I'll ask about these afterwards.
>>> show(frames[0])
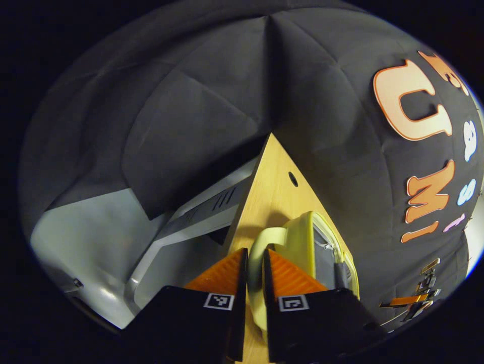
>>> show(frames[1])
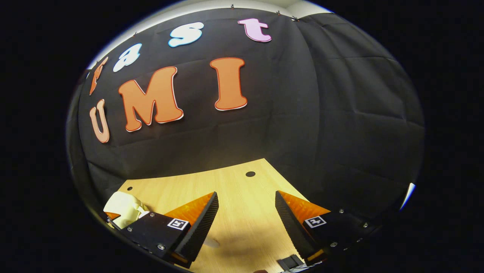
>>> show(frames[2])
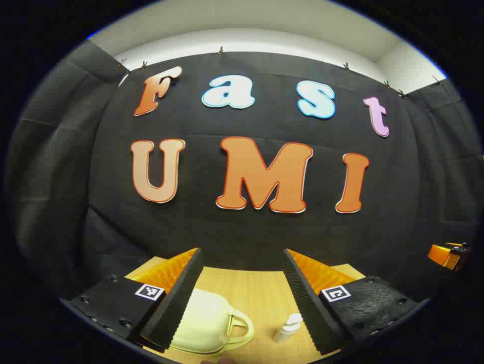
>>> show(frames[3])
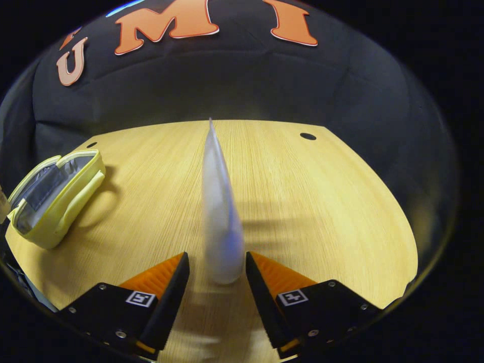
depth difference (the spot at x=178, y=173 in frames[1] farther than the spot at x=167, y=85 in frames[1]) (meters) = 0.19
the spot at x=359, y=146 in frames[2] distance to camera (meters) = 0.50
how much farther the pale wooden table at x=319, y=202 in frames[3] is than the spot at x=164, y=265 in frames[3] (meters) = 0.15
